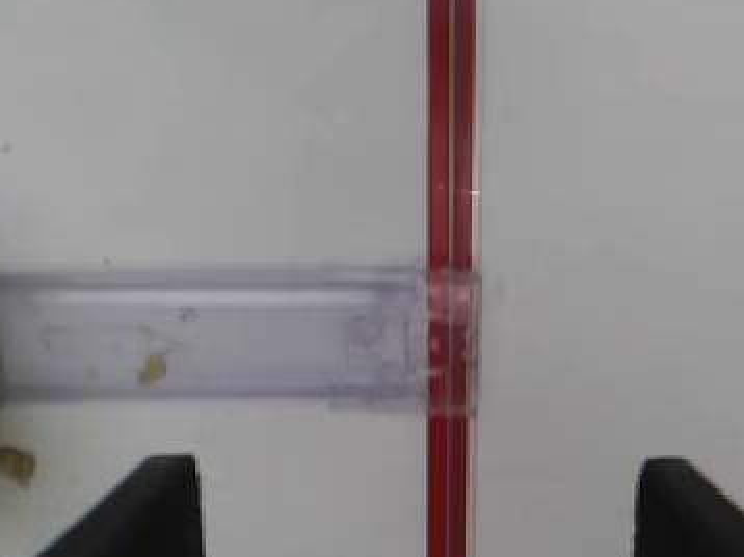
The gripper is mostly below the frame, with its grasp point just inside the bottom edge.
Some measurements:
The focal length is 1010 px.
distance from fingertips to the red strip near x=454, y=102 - 126 millimeters
